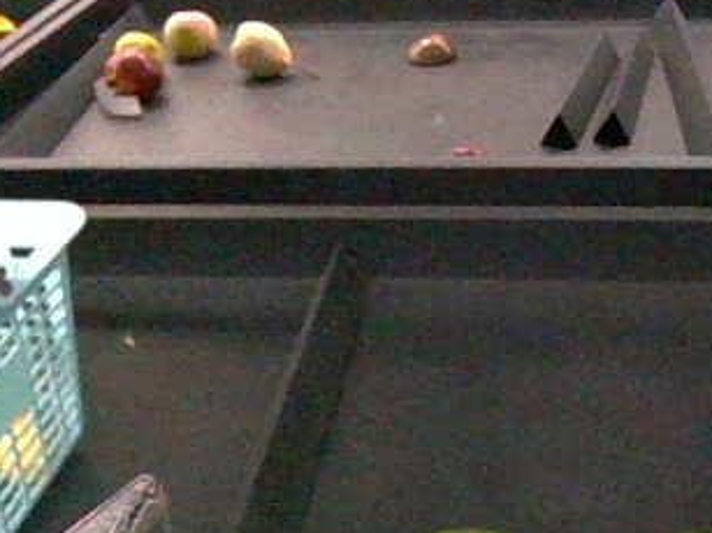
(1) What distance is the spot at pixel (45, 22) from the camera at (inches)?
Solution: 60.8 inches.
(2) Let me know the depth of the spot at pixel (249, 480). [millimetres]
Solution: 610 millimetres.
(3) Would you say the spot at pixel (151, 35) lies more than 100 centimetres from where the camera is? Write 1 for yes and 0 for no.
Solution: 1
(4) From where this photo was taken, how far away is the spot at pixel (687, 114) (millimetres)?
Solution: 1197 millimetres.
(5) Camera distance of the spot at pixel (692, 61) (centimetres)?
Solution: 129.7 centimetres.
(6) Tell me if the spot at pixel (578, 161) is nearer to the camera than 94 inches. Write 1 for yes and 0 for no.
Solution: 1
